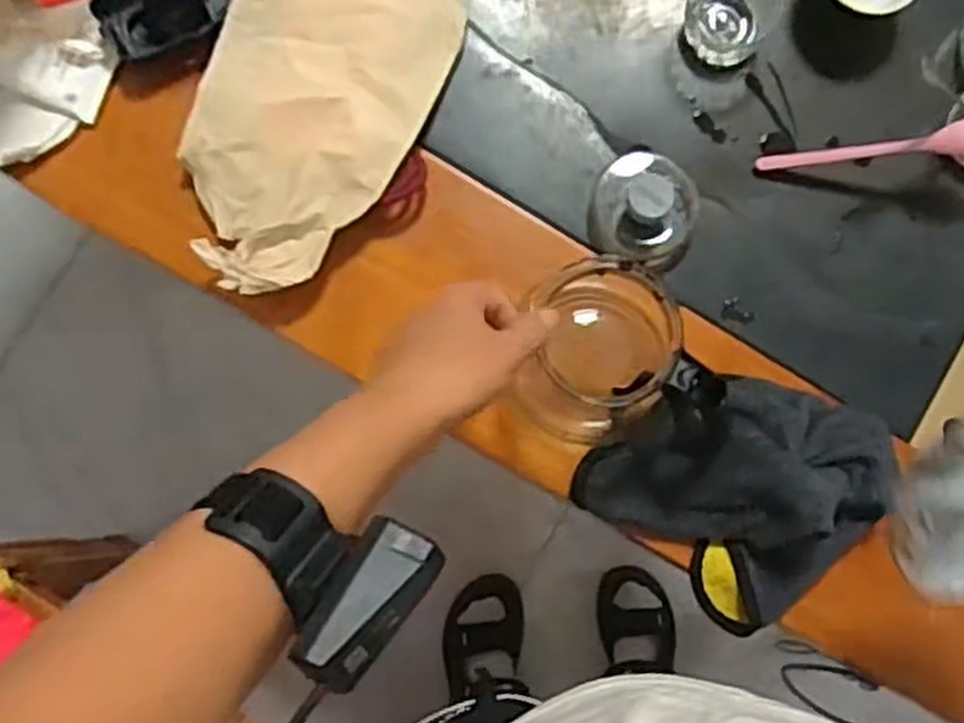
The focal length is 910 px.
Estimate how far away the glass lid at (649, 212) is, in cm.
65.9
